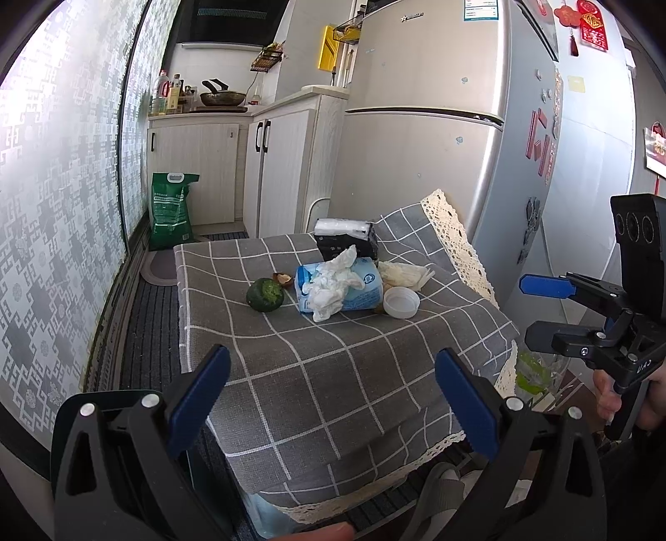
| depth order the white round lid at (401, 303) vs the green sack at (173, 212) - farther | the green sack |
| nearer to lens (the silver fridge at (436, 125) / the spot at pixel (239, 328)) | the spot at pixel (239, 328) |
| camera-to-spot at pixel (301, 133) distance | 598 mm |
| lens-to-table at (341, 375) distance | 151 mm |
| nearer the camera, the spot at pixel (164, 348) or the blue tissue pack at (357, 291) | the blue tissue pack at (357, 291) |
| further back: the spot at pixel (395, 253) or the spot at pixel (257, 80) | the spot at pixel (257, 80) |
| point-to-point distance the silver fridge at (436, 125)–the spot at pixel (257, 80) | 1726 mm |
| d(the table at (341, 375), the green sack at (173, 212)) | 1343 mm |
